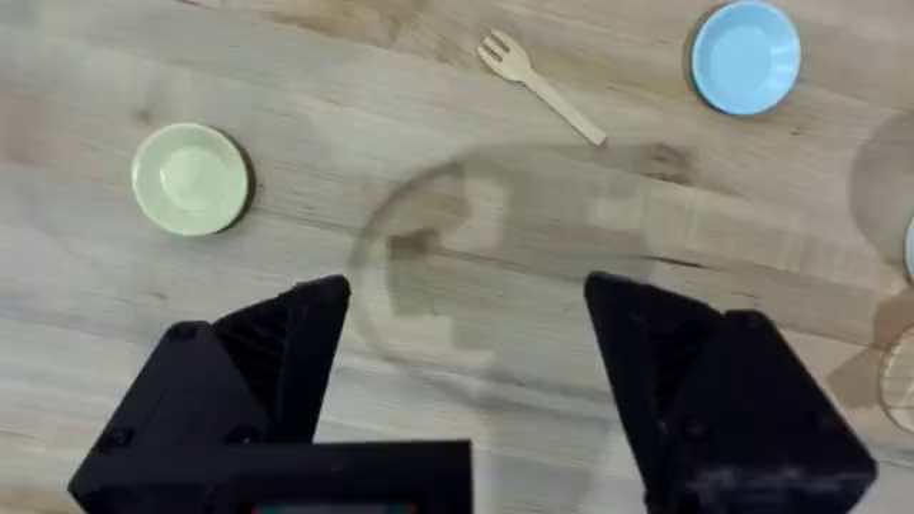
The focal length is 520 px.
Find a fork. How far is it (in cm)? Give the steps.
Pixel: (539, 86)
Opposite edges: (484, 36), (590, 142)
Size in the image = sqrt((590 - 484)^2 + (142 - 36)^2) = 150 px
Actual size: about 10.8 cm
Depth = focal length * actual size / size in the image = 520 * 10.8 / 150 = 37.4 cm
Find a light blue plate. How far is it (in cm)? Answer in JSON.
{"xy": [744, 56], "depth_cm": 38.5}
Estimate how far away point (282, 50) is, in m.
0.372
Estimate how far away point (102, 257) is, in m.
0.383
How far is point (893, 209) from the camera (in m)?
0.409
